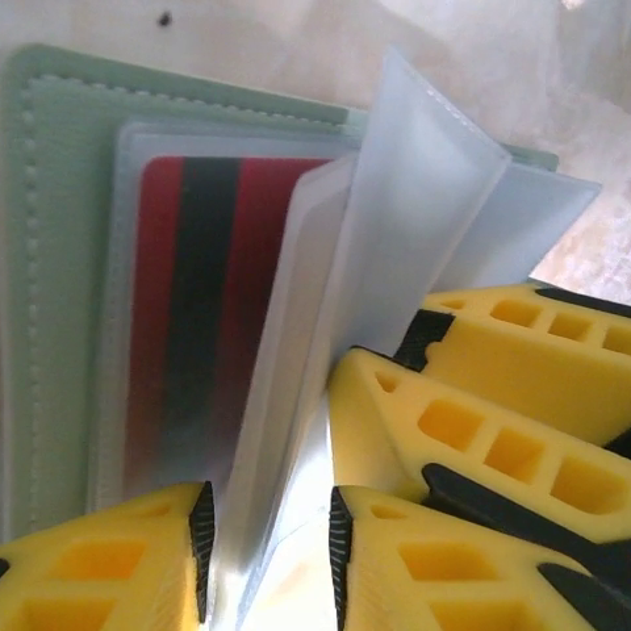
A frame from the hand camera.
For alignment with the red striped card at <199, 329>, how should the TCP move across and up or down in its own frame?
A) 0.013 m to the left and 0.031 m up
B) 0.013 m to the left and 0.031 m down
A)
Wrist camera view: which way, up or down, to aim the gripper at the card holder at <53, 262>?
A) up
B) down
A)
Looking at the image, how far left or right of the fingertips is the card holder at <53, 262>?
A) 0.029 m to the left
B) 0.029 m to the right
A)
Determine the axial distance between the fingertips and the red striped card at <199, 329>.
0.011 m
